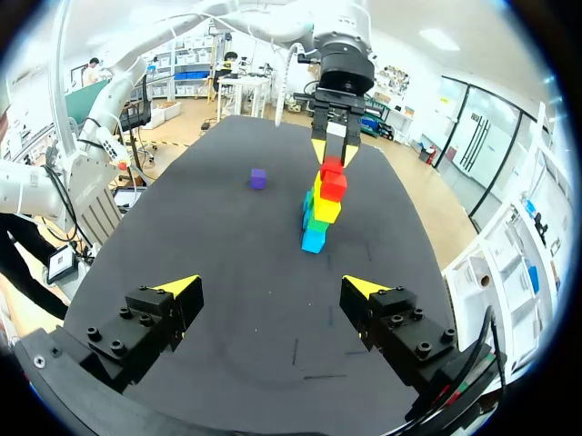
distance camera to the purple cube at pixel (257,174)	0.384m
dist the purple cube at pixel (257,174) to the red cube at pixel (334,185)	0.183m
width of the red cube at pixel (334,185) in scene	0.035m
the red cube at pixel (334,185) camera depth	0.250m
